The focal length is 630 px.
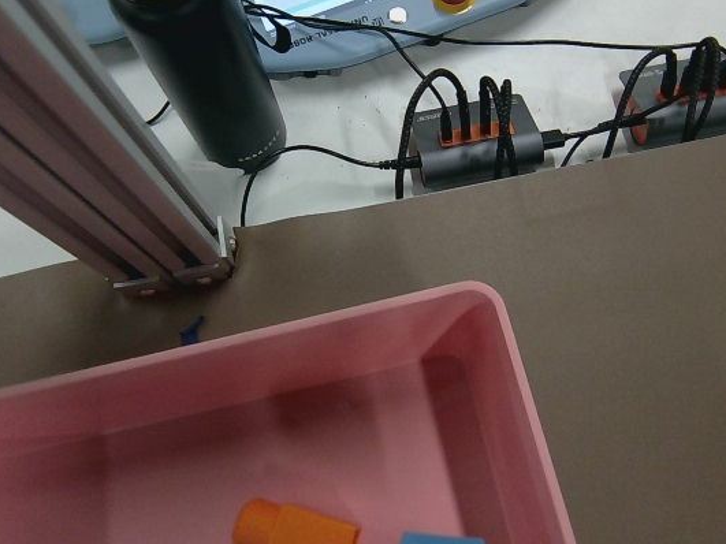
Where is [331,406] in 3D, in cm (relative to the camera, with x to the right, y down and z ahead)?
(-1.7, 7.4, 35.2)

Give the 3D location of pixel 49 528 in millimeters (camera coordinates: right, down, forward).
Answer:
(-166, 136, 344)

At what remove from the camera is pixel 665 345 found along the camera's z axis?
1.144ft

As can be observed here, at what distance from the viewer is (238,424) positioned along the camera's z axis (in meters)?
0.354

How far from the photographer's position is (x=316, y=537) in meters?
0.301

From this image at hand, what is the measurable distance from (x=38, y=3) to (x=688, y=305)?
341 millimetres

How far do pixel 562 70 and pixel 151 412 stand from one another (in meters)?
0.421

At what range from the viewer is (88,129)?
0.737ft

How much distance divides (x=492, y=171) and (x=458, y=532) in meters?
0.268

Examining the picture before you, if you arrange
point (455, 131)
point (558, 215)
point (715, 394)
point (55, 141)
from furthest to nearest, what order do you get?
point (455, 131), point (558, 215), point (715, 394), point (55, 141)

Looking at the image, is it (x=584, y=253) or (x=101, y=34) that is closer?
(x=584, y=253)

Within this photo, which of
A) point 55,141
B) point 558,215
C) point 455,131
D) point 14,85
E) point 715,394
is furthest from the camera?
point 455,131

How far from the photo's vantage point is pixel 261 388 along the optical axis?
1.114ft

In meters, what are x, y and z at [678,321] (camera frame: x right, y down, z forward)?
(0.179, 0.028, 0.352)

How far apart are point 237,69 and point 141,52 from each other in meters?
0.058

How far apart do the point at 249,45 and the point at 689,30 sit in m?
0.380

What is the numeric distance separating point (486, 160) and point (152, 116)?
0.952ft

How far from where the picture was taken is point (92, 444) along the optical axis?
0.357 m

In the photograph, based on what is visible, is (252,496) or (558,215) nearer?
(252,496)

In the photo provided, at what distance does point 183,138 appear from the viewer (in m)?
0.543

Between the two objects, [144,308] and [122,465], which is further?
[144,308]

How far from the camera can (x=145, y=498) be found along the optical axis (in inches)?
13.59

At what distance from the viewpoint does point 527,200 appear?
15.05 inches
